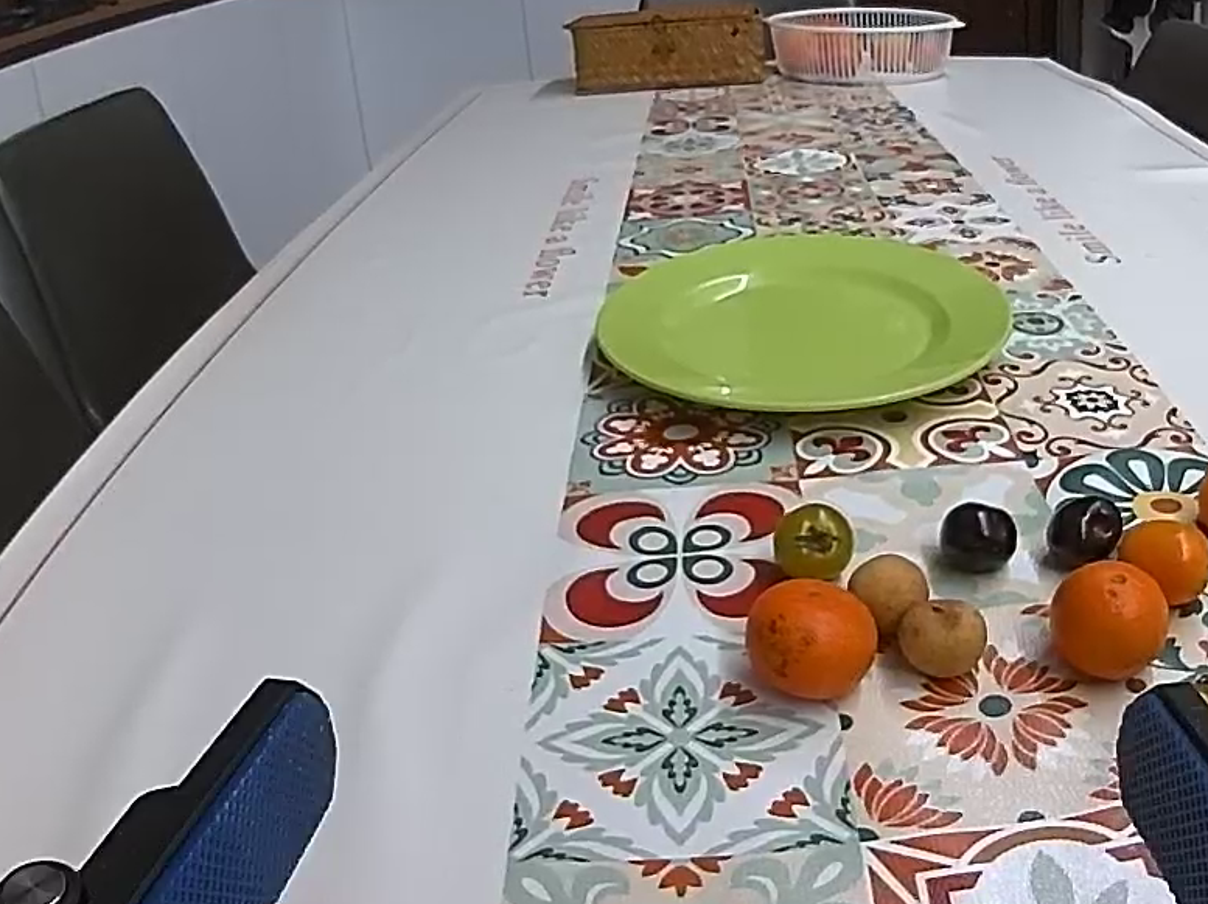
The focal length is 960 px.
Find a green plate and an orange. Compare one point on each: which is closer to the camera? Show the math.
Green plate: pixel (818, 319), depth ≈ 52.9 cm
Orange: pixel (1104, 612), depth ≈ 27.6 cm
Compare the depths: 27.6 < 52.9
Closer to the camera: orange
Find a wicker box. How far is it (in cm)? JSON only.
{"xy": [672, 45], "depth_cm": 117.8}
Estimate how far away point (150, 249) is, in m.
1.049
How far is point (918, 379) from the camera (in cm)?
43.7
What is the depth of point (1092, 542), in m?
0.325
